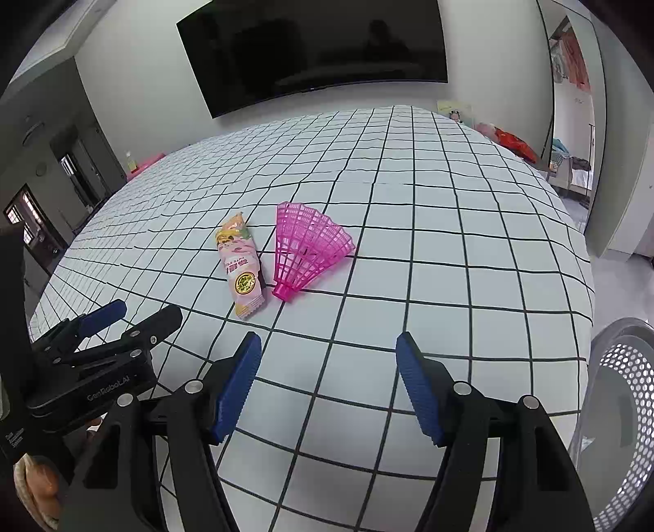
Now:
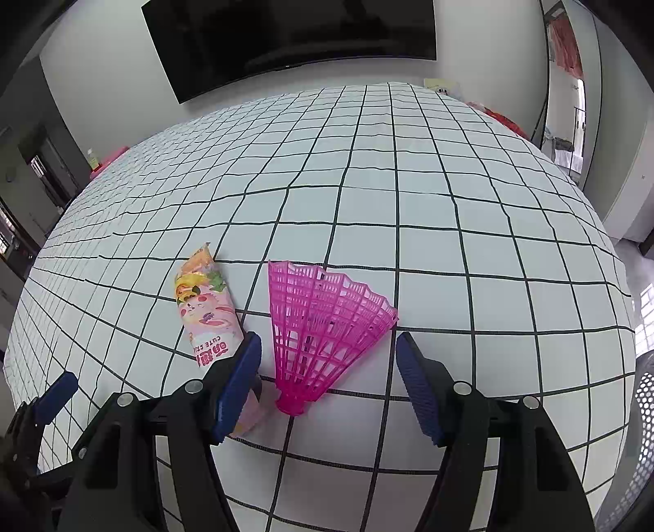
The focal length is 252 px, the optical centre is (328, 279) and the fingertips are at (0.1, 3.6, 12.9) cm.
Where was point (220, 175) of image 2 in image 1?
[252, 176]
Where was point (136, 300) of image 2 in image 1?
[182, 253]
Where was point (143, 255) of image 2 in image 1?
[189, 226]
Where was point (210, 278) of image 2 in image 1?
[241, 232]
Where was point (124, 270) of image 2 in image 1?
[171, 237]
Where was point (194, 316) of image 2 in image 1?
[228, 248]
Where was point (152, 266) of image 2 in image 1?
[196, 232]
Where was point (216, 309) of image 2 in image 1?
[243, 246]
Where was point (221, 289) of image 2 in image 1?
[248, 238]
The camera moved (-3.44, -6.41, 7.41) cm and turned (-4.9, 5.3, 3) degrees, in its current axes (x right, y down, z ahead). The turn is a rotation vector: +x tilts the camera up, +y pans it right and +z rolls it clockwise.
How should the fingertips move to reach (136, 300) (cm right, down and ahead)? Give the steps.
Same point in image 1: (182, 253)
Lens distortion: too large to triangulate
Depth ≈ 17.9 cm
Right of the camera ≈ -17.4 cm
Down from the camera ≈ 2.0 cm
Offset = (right, down, depth) - fingertips = (-17.4, 2.0, 17.9) - (0.1, 3.6, 12.9) = (-17.5, -1.6, 5.0) cm
Is that point where the fingertips would close? no
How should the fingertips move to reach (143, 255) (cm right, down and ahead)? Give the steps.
Same point in image 1: (189, 226)
Lens distortion: too large to triangulate
Depth ≈ 21.2 cm
Right of the camera ≈ -19.5 cm
Down from the camera ≈ -2.5 cm
Offset = (right, down, depth) - fingertips = (-19.5, -2.5, 21.2) - (0.1, 3.6, 12.9) = (-19.6, -6.1, 8.3) cm
Is that point where the fingertips would close? no
